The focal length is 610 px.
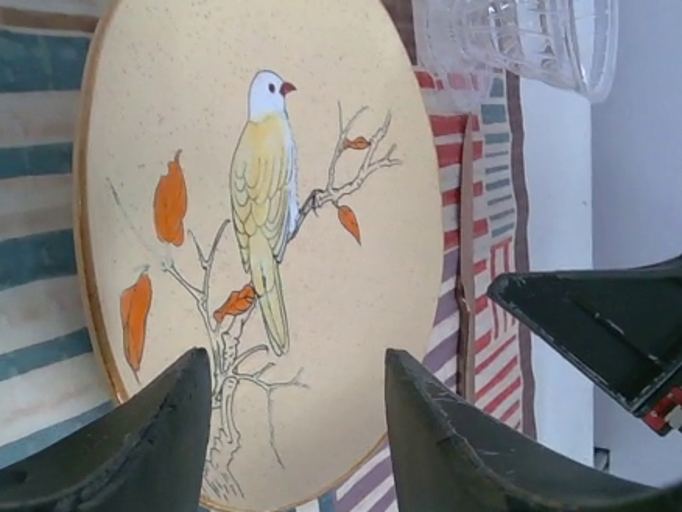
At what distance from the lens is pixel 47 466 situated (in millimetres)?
76

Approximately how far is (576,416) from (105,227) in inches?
23.23

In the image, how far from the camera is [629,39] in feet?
2.244

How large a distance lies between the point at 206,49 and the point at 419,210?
138 mm

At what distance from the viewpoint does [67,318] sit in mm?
165

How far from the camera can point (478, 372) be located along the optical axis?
16.21 inches

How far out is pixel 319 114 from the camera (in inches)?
9.81

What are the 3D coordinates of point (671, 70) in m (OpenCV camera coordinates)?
(0.347, -0.194, 0.666)

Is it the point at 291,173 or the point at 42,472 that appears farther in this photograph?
the point at 291,173

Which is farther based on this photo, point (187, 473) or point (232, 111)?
point (232, 111)

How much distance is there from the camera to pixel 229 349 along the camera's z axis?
0.677 feet

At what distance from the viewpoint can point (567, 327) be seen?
28.2 cm

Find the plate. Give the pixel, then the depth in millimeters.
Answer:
(262, 210), 222 millimeters

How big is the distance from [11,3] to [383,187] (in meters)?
0.171

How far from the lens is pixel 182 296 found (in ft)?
0.619

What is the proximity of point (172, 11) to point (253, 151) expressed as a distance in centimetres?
5.6

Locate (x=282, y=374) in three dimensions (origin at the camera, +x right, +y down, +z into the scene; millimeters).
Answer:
(-23, 45, 230)

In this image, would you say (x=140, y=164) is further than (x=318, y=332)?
No
